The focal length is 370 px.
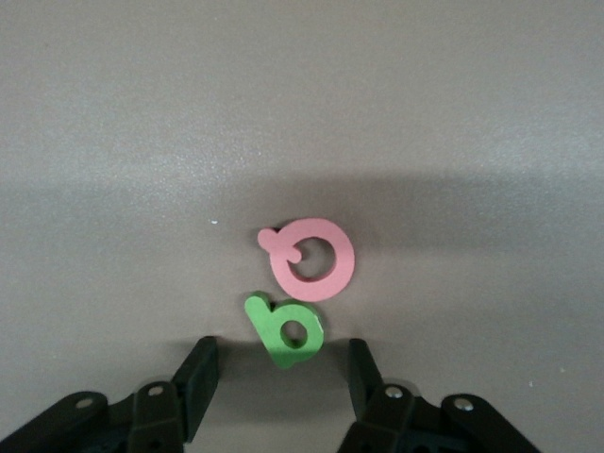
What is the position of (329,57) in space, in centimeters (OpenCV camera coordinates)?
(1.0, -6.7, 14.0)

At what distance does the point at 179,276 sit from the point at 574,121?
169 millimetres

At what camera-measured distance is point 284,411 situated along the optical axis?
0.158 meters

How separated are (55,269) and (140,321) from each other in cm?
4.2

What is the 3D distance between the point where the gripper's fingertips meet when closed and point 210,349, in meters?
0.035

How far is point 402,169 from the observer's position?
0.145 meters

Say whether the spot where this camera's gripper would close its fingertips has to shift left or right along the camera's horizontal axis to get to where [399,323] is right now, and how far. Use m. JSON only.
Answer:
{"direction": "right", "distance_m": 0.050}

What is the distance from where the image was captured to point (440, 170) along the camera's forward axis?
0.144 m

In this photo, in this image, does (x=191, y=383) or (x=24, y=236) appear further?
(x=24, y=236)

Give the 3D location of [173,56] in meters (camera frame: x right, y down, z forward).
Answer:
(-0.051, -0.068, 0.142)

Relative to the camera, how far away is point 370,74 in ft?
0.462

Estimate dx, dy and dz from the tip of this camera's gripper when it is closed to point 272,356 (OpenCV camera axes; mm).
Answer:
(-3, -12, -17)

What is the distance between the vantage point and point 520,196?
0.474 ft

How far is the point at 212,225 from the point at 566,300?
0.148m

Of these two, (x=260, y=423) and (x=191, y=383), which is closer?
(x=191, y=383)

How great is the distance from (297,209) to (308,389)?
0.077 meters

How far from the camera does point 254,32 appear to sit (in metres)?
0.140

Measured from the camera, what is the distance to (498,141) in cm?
14.2

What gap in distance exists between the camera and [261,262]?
0.150m

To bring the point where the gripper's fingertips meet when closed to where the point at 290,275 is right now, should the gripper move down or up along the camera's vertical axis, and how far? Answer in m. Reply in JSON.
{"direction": "up", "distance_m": 0.045}

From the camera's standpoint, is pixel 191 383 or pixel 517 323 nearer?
pixel 191 383

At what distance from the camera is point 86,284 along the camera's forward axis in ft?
0.502

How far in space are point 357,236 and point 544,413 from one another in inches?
4.38

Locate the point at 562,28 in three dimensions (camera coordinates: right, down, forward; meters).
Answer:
(0.097, -0.076, 0.137)

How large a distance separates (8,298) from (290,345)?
0.122 meters
